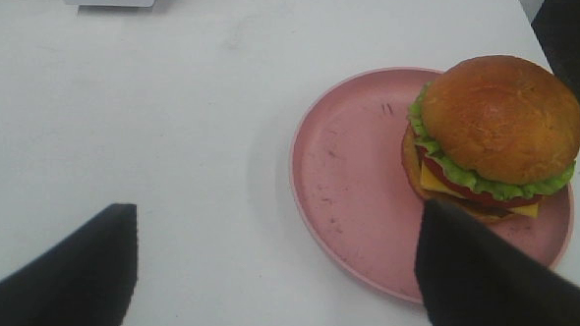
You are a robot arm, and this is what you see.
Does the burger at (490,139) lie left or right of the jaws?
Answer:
right
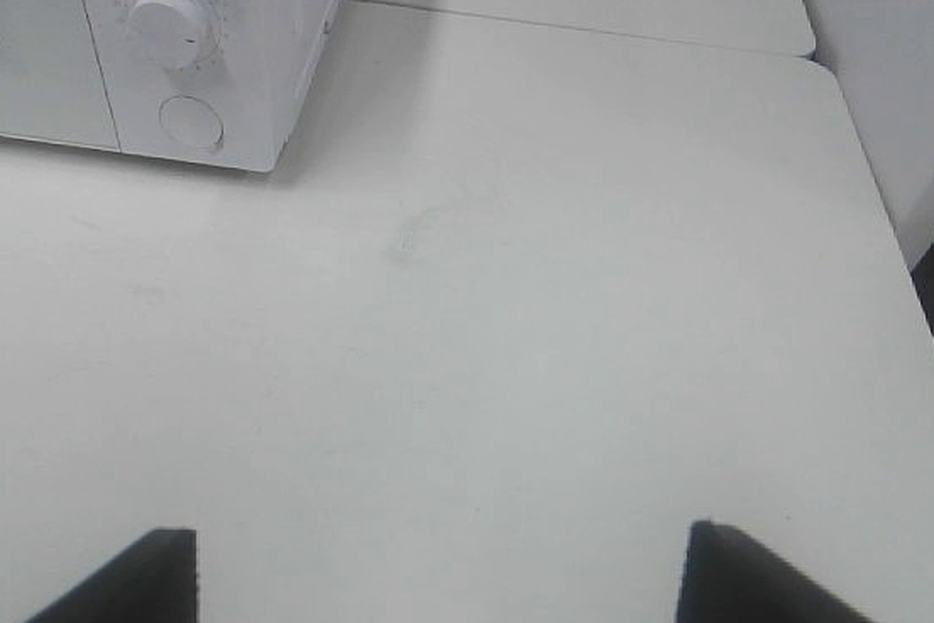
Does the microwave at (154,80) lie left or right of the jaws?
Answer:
left
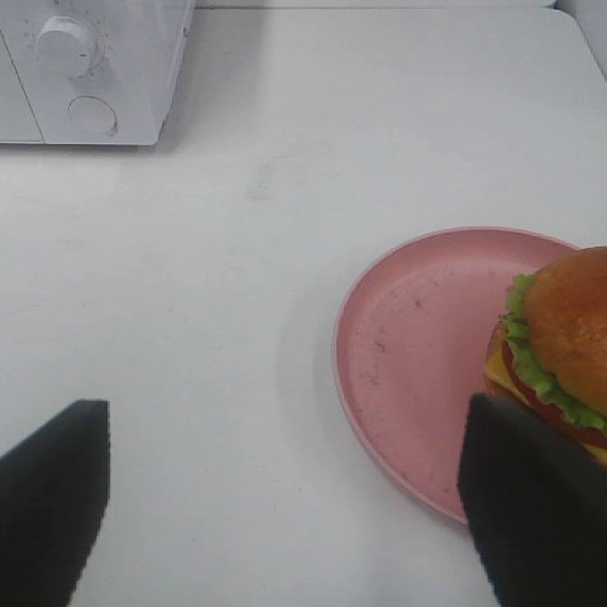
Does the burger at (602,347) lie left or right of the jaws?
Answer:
right
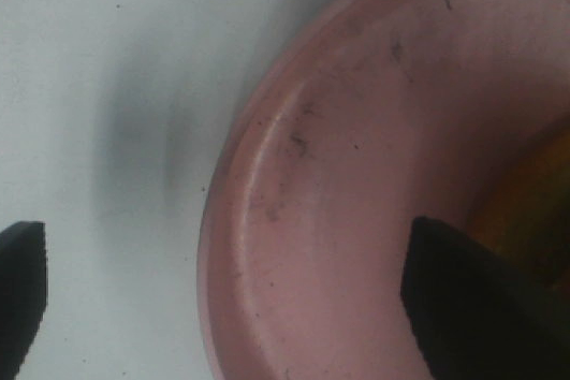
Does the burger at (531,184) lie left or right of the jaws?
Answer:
right
